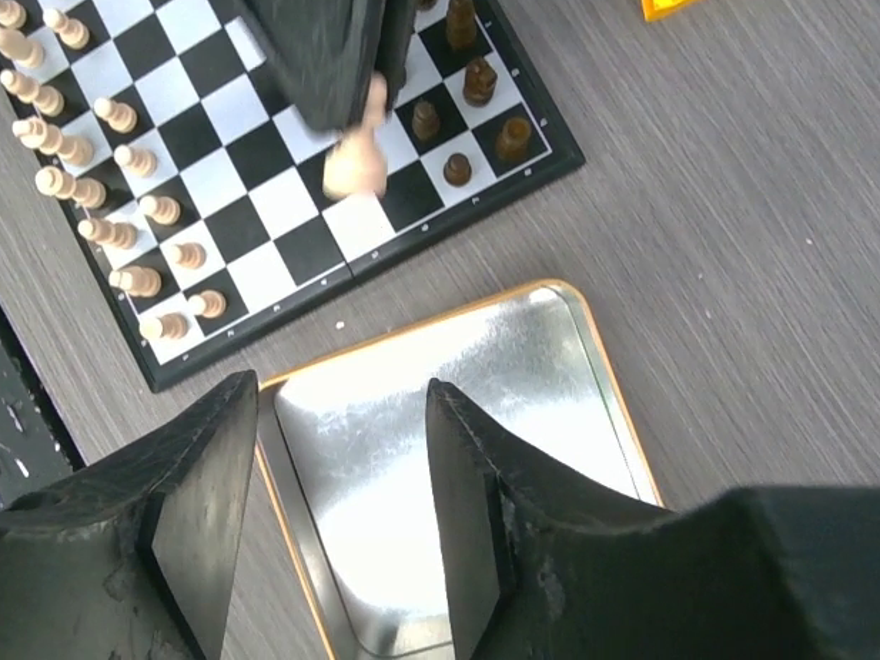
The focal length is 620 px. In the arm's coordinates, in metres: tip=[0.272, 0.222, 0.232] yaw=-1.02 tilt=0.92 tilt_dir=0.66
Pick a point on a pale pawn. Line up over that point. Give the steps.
Pale pawn: at (134, 160)
Spot straight below the gripper: (395, 358)
Gap right in the picture ≈ -0.147 m
Gap up in the picture ≈ 0.112 m
Picture right, in the arm's axes = (cos(yaw), sin(yaw)) = (cos(-1.02), sin(-1.02)) = (0.523, -0.852)
Picture up, in the arm's axes = (-sin(yaw), cos(yaw)) = (0.852, 0.523)
Move = gap right × picture right + gap up × picture up = -0.147 × (0.523, -0.852) + 0.112 × (0.852, 0.523) = (0.019, 0.184) m
Target = tip + move = (0.272, 0.222) + (0.019, 0.184) = (0.291, 0.406) m
Length of the move = √(0.019² + 0.184²) = 0.185 m
Lined up to begin with (within 0.02 m)? 0.185 ≥ 0.02, so no
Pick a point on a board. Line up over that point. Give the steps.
Board: at (298, 245)
Spot straight below the gripper: (395, 358)
Gap right in the picture ≈ -0.055 m
Gap up in the picture ≈ 0.065 m
Picture right, in the arm's axes = (cos(yaw), sin(yaw)) = (cos(-1.02), sin(-1.02)) = (0.523, -0.852)
Picture up, in the arm's axes = (-sin(yaw), cos(yaw)) = (0.852, 0.523)
Move = gap right × picture right + gap up × picture up = -0.055 × (0.523, -0.852) + 0.065 × (0.852, 0.523) = (0.027, 0.081) m
Target = tip + move = (0.272, 0.222) + (0.027, 0.081) = (0.299, 0.303) m
Length of the move = √(0.027² + 0.081²) = 0.085 m
Lined up to begin with (within 0.02 m)? 0.085 ≥ 0.02, so no
